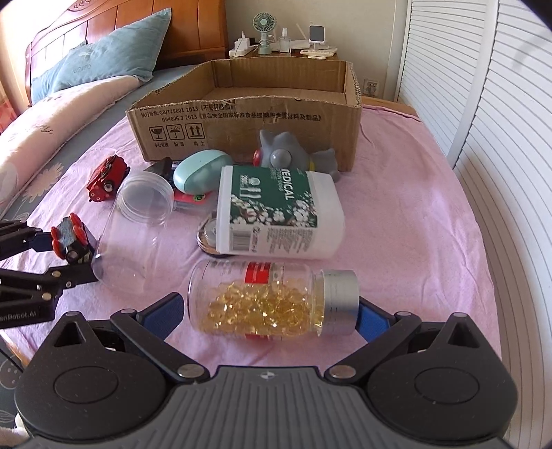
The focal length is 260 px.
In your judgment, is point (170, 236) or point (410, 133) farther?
point (410, 133)

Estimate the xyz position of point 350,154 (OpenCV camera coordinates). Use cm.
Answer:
(7.8, -8.0, 23.0)

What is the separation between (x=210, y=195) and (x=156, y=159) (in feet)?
0.374

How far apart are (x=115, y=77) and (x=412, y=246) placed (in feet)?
3.567

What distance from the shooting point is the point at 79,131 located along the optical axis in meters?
0.604

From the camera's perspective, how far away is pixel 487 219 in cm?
37.5

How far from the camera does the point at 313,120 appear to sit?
21.1 centimetres

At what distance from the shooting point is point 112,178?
8.97 inches

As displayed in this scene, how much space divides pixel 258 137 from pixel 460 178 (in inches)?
21.19

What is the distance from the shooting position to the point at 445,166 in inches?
10.51

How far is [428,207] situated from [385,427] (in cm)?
23.8

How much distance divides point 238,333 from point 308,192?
0.102 m

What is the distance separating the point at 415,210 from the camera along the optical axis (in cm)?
21.9

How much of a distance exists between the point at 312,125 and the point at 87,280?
0.768 feet

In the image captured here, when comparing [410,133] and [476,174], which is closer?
[410,133]

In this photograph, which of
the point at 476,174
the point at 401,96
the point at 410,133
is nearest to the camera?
the point at 410,133

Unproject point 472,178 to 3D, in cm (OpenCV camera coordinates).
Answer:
(45.6, -13.1, 43.2)

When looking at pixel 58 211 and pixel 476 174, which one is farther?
pixel 476 174

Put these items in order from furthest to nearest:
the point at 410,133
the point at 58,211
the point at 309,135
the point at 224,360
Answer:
the point at 410,133 → the point at 58,211 → the point at 309,135 → the point at 224,360

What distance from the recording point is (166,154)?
10.75 inches

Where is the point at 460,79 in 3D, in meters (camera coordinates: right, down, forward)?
(0.532, -0.439, 0.460)

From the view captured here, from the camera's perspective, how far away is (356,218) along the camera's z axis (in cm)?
21.7

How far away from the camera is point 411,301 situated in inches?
6.40
